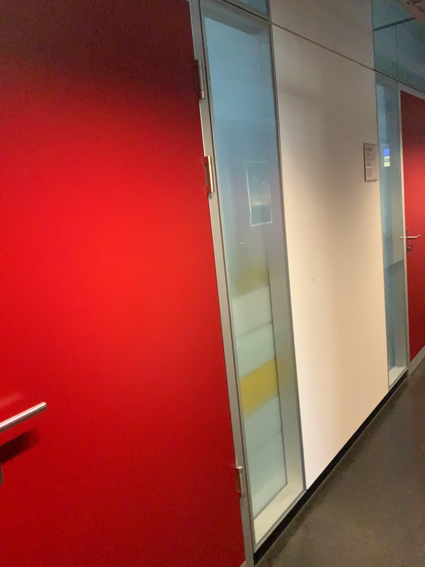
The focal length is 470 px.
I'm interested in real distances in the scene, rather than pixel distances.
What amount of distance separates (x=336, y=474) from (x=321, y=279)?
1.03m

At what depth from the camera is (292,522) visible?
2.12 meters

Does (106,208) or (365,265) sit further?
(365,265)

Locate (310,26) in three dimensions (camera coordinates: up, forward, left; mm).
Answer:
(1166, 2191, -458)

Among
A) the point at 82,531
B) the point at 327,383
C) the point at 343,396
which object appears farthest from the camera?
the point at 343,396

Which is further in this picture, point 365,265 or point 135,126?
point 365,265

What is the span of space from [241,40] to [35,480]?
5.65 feet

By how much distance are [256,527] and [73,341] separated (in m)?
1.31

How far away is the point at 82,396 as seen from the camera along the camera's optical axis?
121 centimetres

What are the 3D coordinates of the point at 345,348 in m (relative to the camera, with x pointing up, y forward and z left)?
(-0.39, 2.61, -0.74)

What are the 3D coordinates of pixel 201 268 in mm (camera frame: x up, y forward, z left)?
(32, 1610, 34)

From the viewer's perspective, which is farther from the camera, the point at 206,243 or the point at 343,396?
the point at 343,396

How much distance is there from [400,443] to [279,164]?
1.76 metres

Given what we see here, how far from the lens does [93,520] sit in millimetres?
1238

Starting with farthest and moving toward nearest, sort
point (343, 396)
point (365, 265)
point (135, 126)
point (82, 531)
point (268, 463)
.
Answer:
point (365, 265), point (343, 396), point (268, 463), point (135, 126), point (82, 531)

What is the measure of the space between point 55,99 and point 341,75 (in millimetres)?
1857

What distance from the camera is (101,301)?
1.26m

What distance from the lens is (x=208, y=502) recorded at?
1.65 m

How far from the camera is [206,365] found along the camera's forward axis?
163 cm

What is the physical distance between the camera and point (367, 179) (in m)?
2.84

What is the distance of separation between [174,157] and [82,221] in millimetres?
424

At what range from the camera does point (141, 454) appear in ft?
4.53

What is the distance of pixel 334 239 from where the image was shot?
2.47 metres
